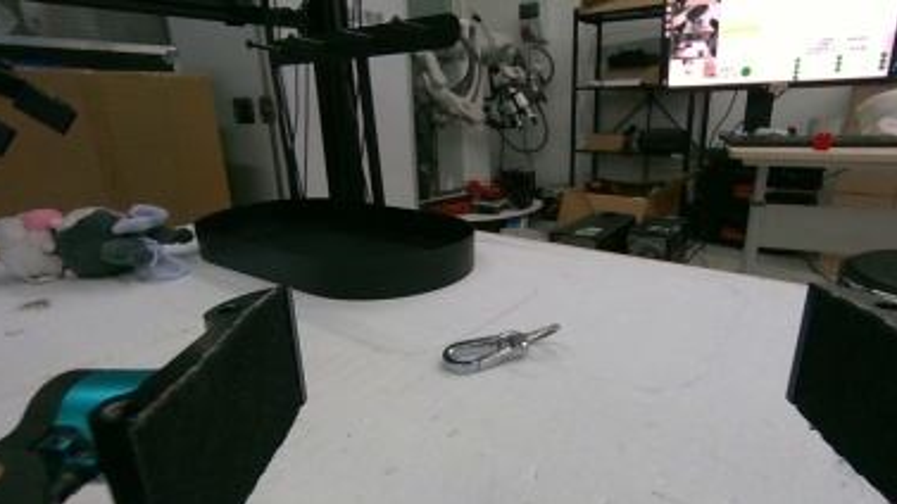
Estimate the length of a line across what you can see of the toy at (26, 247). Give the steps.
Physical span ≈ 5.6 cm
Endpoints: (26, 212), (26, 279)
Apparent span = 279 - 212 = 67 px
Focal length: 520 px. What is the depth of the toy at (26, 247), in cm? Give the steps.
Distance = focal length · physical span / apparent span = 520 · 5.6 / 67 = 43.5 cm
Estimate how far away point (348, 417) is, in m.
0.236
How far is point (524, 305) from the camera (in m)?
0.358
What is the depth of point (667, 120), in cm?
307.8
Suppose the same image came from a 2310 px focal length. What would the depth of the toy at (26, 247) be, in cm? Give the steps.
Distance = focal length · physical span / apparent span = 2310 · 5.6 / 67 = 193.1 cm
